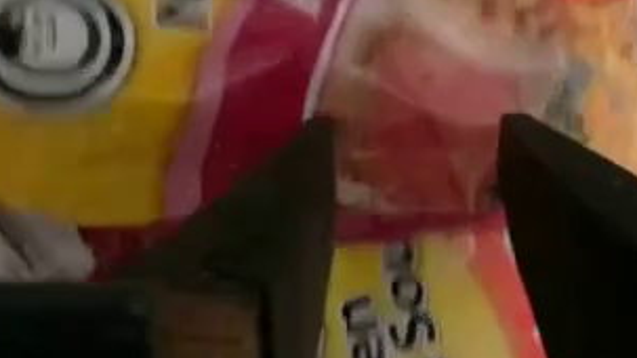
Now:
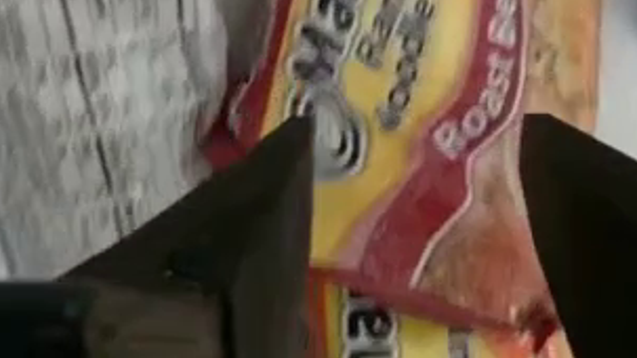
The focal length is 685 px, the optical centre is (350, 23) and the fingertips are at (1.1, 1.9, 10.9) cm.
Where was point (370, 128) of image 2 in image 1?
[138, 11]
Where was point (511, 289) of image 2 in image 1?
[454, 164]
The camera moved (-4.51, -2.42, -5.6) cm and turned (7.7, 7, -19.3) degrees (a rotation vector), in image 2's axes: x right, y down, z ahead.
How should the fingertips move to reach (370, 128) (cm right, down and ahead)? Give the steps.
Match in image 1: (138, 11)
Lens distortion: small
Without the rotation = (138, 11) rotated by (-7.7, -7, 19.3) degrees = (45, 16)
Parallax in x = 45 - 370 = -325 px
Pixels from centre = 45 - 350 = -305 px
Depth = (focal length * move right - pixels from centre * move ahead) / parallax = (685 * (-4.51) - (-305) * (-5.6)) / (-325) = (-3089.35 - 1708) / (-325) = -4797.35 / (-325) = 14.8 cm
Right of the camera = (x - centre x) * depth / focal length = (370 - 350) * 14.8 / 685 = 0.4 cm
Down from the camera = (y - centre y) * depth / focal length = (128 - 23) * 14.8 / 685 = 2.3 cm
Offset = (right, down, depth) - fingertips = (0.4, 2.3, 14.8) - (1.1, 1.9, 10.9) = (-0.7, 0.4, 3.9) cm
Is that point where the fingertips would close? no
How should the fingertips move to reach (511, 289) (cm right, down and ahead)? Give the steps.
Match in image 1: (454, 164)
Lens distortion: small
Without the rotation = (454, 164) rotated by (-7.7, -7, 19.3) degrees = (304, 274)
Parallax in x = 304 - 511 = -207 px
Pixels from centre = 304 - 350 = -46 px
Depth = (focal length * move right - pixels from centre * move ahead) / parallax = (685 * (-4.51) - (-46) * (-5.6)) / (-207) = (-3089.35 - 257.6) / (-207) = -3346.95 / (-207) = 16.2 cm
Right of the camera = (x - centre x) * depth / focal length = (511 - 350) * 16.2 / 685 = 3.8 cm
Down from the camera = (y - centre y) * depth / focal length = (289 - 23) * 16.2 / 685 = 6.3 cm
Offset = (right, down, depth) - fingertips = (3.8, 6.3, 16.2) - (1.1, 1.9, 10.9) = (2.7, 4.4, 5.3) cm
Is that point where the fingertips would close? no
